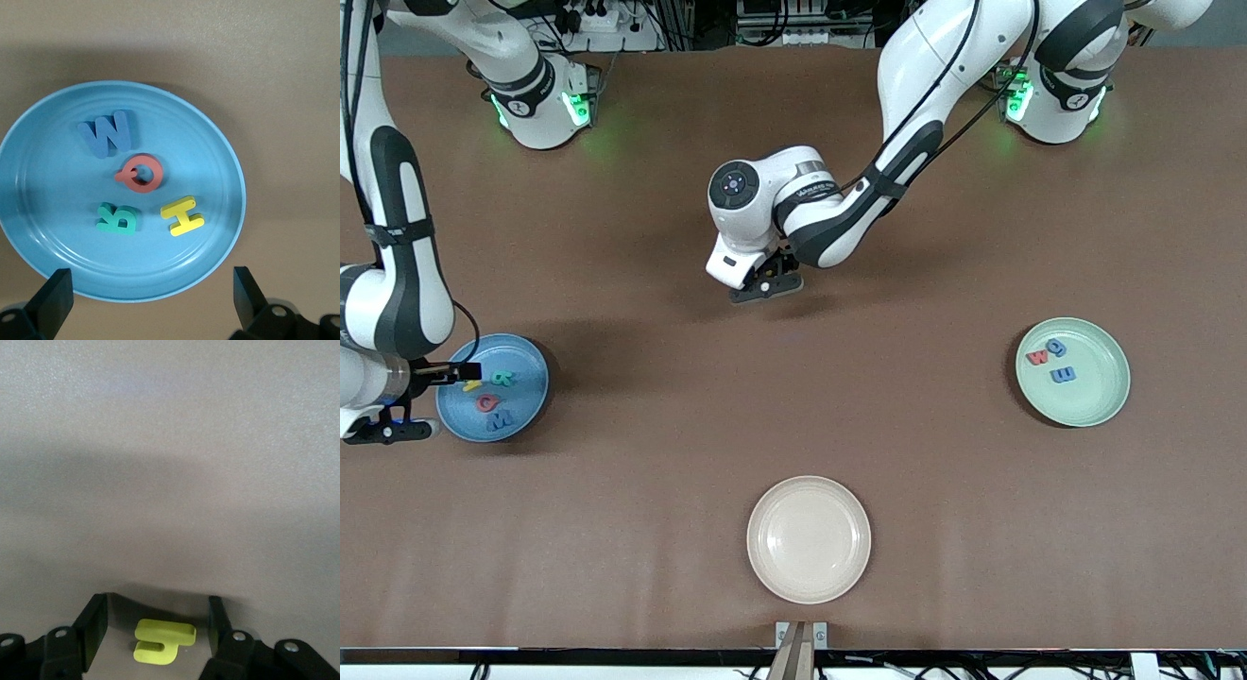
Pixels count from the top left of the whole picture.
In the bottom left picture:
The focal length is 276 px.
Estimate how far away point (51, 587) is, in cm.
15.6
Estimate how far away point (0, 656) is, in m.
0.097
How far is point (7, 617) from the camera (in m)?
0.162
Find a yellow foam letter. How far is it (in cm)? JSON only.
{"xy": [164, 640], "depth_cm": 14.7}
